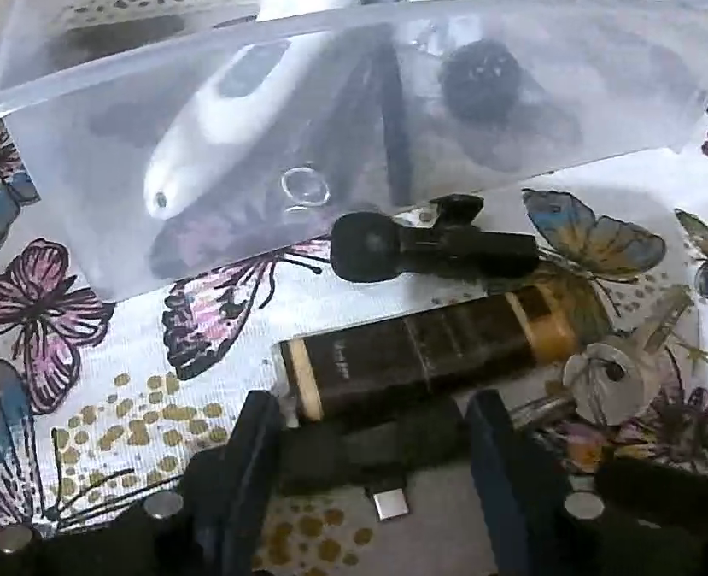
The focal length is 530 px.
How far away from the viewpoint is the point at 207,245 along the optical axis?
0.137 meters

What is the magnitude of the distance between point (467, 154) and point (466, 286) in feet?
0.132

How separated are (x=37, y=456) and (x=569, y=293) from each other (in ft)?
0.520

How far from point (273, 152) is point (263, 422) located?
6.2 cm

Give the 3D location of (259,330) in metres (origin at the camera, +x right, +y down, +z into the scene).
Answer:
(-0.025, 0.011, 0.139)

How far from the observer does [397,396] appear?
0.122m

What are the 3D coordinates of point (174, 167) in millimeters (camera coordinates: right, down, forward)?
(-40, -27, 111)

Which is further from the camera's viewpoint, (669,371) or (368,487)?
(669,371)

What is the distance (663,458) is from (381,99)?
0.400ft

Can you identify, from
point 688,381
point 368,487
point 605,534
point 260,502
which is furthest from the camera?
point 688,381

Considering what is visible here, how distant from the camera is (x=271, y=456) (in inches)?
4.19

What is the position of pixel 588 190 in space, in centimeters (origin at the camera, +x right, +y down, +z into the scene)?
(8.8, -3.7, 18.2)

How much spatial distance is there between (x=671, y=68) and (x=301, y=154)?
14.2 centimetres

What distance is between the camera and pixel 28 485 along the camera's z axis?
0.106 m

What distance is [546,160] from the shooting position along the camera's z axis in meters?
0.176

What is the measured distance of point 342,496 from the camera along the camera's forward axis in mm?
115

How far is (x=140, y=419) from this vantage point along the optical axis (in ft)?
0.396

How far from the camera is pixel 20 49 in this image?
9.7 centimetres

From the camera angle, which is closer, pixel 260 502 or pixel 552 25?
pixel 260 502

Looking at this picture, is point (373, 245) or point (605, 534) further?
point (373, 245)

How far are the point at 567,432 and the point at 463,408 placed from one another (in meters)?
0.030

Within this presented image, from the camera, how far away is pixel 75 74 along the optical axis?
8.1 centimetres

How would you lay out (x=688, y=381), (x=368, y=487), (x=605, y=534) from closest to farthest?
1. (x=605, y=534)
2. (x=368, y=487)
3. (x=688, y=381)
